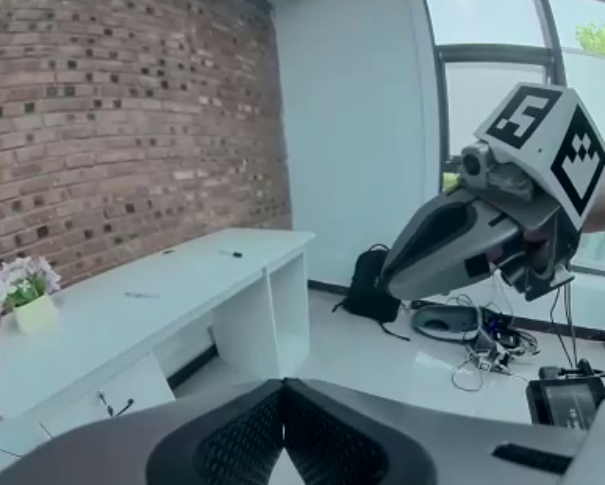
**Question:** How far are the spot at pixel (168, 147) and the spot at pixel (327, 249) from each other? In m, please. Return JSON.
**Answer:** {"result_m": 1.47}

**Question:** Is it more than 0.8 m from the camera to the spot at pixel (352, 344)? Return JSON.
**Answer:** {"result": true}

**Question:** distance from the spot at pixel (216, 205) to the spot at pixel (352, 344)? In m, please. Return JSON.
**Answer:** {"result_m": 1.24}

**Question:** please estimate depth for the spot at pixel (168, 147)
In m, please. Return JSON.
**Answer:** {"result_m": 1.07}

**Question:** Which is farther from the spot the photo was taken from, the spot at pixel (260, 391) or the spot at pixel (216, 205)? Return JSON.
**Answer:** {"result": "spot at pixel (216, 205)"}

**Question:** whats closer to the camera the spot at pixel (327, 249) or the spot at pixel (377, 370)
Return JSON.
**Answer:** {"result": "spot at pixel (377, 370)"}

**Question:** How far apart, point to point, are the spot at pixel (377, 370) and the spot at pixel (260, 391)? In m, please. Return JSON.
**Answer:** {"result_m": 1.40}

